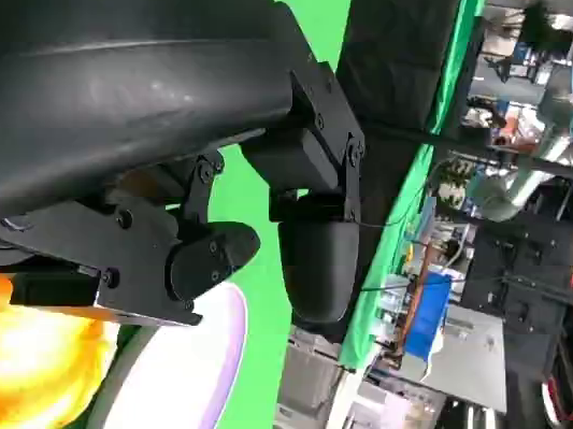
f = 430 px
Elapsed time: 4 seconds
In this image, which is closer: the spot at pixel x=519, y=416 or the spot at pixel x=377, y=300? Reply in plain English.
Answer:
The spot at pixel x=377, y=300, it seems.
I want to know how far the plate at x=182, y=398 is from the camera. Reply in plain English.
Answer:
Estimated at 374 mm.
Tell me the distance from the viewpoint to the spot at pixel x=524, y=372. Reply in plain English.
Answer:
Depth: 2180 mm.
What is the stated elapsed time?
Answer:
4 seconds
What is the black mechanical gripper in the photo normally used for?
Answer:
Grasping and holding objects
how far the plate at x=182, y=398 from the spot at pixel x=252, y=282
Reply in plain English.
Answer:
roughly 142 mm
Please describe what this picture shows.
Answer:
The picture shows a black robotic gripper above a bright green surface, with a white, purple-rimmed round object and a bright yellow-orange object near it, and a cluttered workspace in the background.
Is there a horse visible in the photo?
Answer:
No
